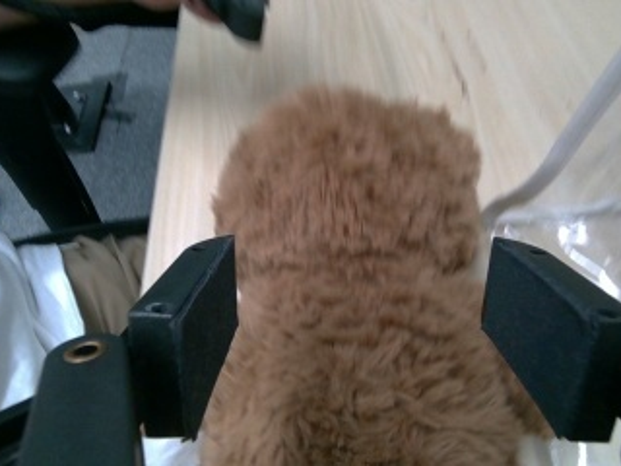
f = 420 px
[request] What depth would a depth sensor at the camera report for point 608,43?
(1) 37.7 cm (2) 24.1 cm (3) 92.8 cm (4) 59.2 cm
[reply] (1) 37.7 cm
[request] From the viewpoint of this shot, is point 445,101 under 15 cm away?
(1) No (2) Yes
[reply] (1) No
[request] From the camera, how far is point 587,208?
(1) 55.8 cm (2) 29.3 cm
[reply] (2) 29.3 cm
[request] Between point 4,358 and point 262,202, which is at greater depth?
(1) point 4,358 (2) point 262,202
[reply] (1) point 4,358
